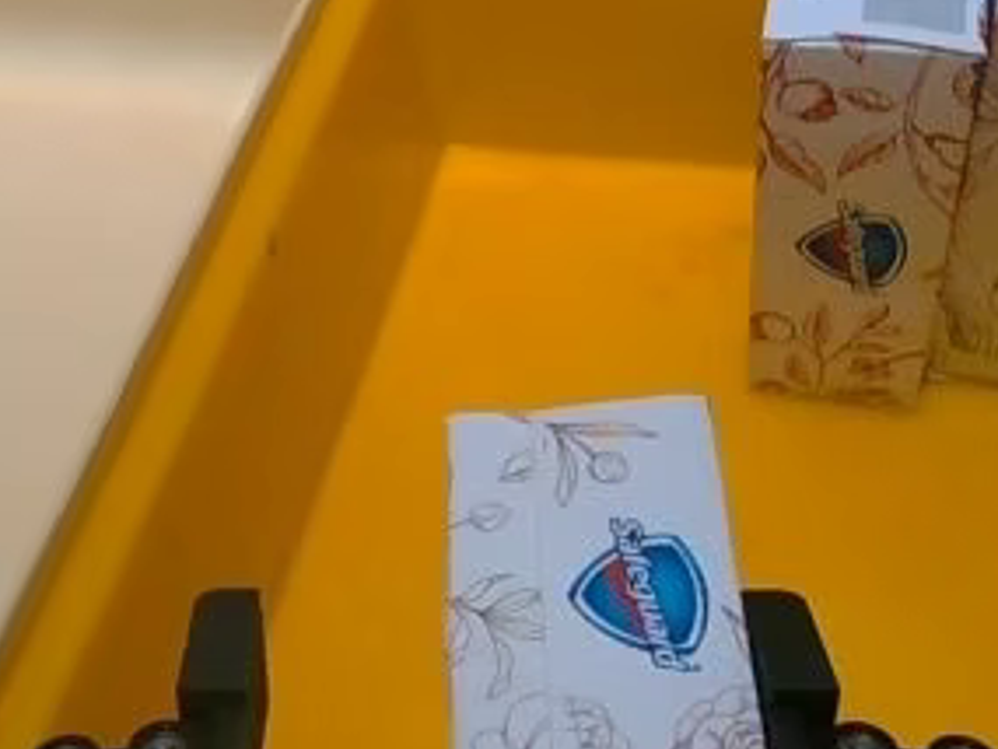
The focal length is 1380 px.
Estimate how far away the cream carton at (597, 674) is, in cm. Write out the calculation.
Physical size: about 3.3 cm
Endpoints: (448, 681), (745, 668)
Size in pixels = sqrt((745 - 448)^2 + (681 - 668)^2) = 297 px
Depth = focal length * physical size / size in pixels = 1380 * 3.3 / 297 = 15.3 cm
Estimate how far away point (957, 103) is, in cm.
22.4
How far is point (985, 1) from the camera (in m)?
0.222
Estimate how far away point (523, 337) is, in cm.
32.3
